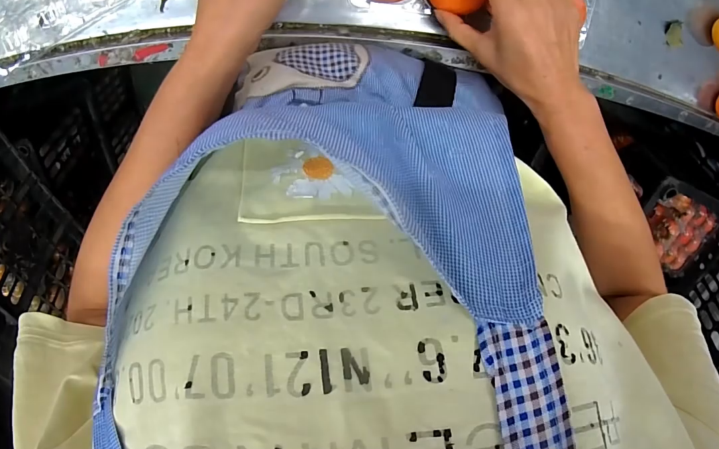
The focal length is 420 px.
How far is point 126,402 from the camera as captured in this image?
125 millimetres

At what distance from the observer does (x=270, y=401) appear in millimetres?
122

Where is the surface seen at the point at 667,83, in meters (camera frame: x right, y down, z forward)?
(0.363, -0.177, 0.370)

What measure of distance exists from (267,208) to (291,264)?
0.03 m

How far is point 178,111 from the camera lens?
215 millimetres

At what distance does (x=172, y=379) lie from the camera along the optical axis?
0.12 meters

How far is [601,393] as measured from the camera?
12.8 centimetres

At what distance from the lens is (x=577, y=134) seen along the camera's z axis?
0.27 m

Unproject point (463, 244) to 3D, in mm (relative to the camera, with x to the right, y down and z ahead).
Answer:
(39, 7, 151)

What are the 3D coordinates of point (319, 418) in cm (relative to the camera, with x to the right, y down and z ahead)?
(-1.3, 6.0, 11.9)

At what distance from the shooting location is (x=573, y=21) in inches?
9.85

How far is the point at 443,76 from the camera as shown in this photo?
313 millimetres

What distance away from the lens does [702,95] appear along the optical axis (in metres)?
0.40
